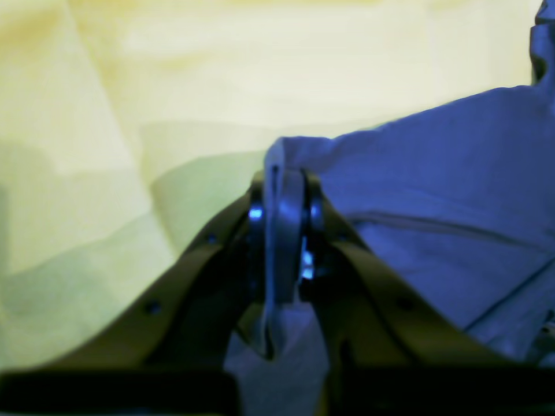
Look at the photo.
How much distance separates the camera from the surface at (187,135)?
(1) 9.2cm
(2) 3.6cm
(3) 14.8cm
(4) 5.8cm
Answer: 3
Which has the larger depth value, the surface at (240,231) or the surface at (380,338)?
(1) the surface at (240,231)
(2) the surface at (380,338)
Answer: 1
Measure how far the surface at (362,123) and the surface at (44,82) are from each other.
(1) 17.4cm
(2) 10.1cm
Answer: 1
